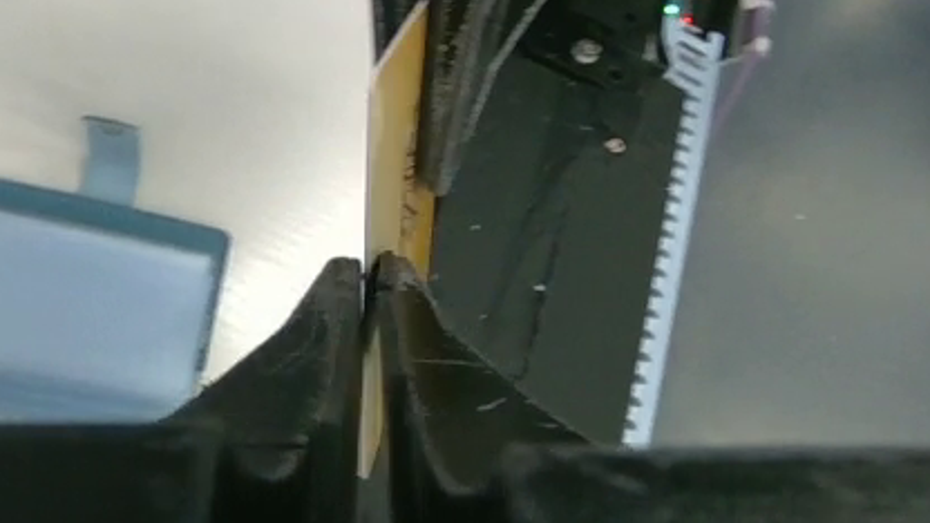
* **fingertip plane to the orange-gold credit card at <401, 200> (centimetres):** 1.4
